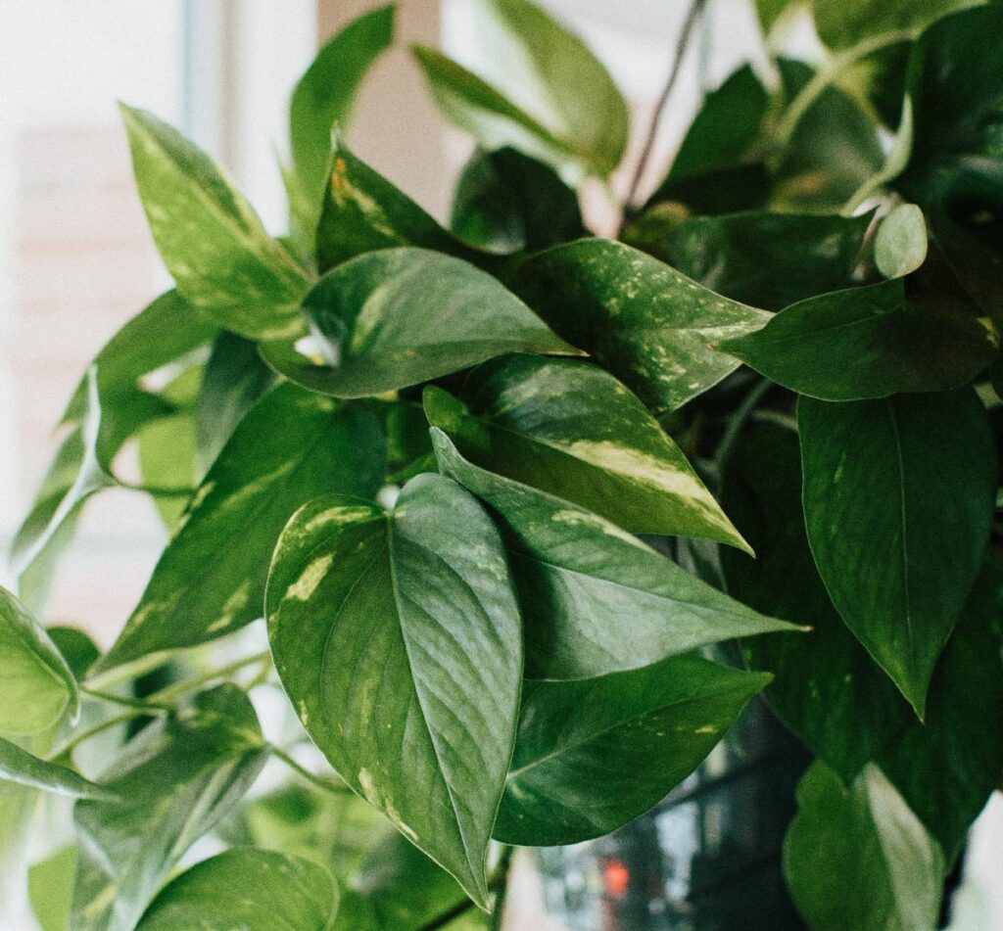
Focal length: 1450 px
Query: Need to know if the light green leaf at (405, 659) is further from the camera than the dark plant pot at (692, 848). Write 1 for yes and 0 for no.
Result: 0
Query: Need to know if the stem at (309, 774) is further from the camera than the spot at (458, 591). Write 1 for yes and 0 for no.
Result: 1
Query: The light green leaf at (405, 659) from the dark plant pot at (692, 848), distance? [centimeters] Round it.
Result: 18
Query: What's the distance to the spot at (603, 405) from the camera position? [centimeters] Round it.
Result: 35
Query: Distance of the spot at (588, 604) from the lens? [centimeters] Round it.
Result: 32
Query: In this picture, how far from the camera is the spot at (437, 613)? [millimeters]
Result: 331
